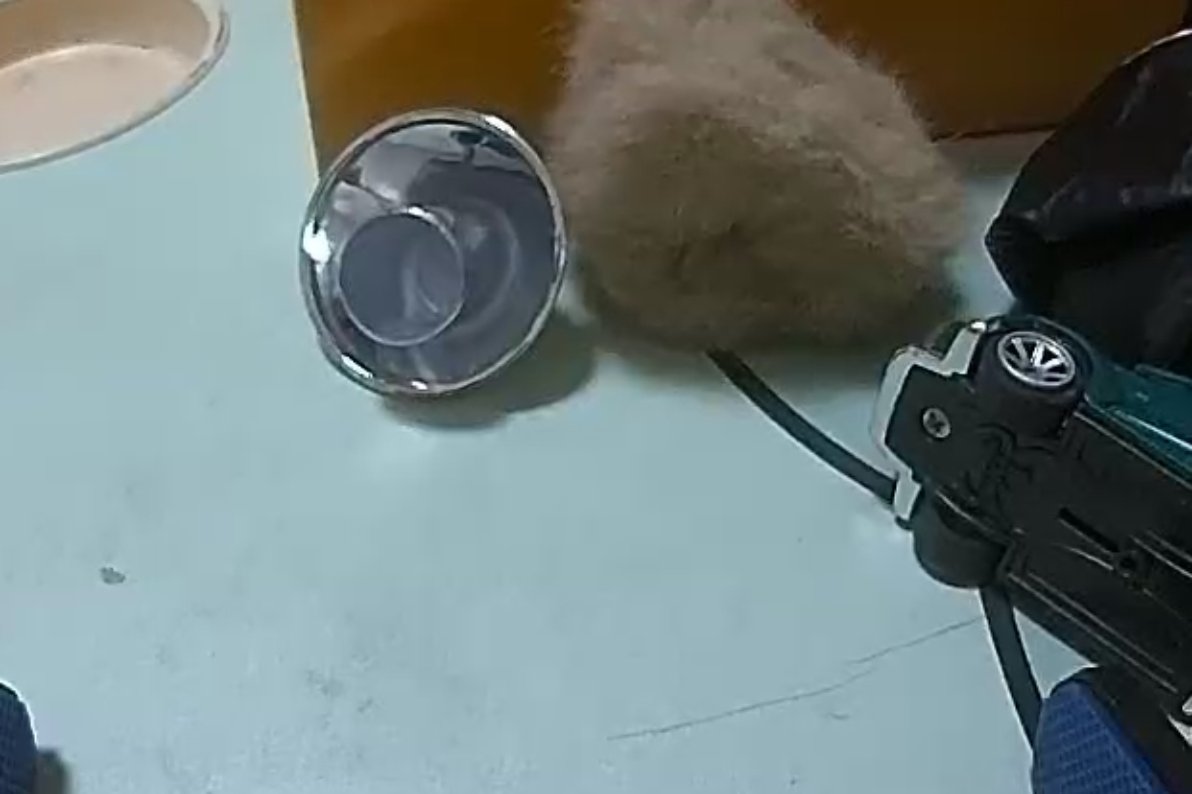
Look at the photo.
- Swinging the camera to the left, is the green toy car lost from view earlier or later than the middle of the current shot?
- Earlier.
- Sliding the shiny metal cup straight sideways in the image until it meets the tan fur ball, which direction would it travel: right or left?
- Right.
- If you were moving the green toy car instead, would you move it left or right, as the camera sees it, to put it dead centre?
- Left.
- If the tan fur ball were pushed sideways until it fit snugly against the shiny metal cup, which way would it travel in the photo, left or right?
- Left.
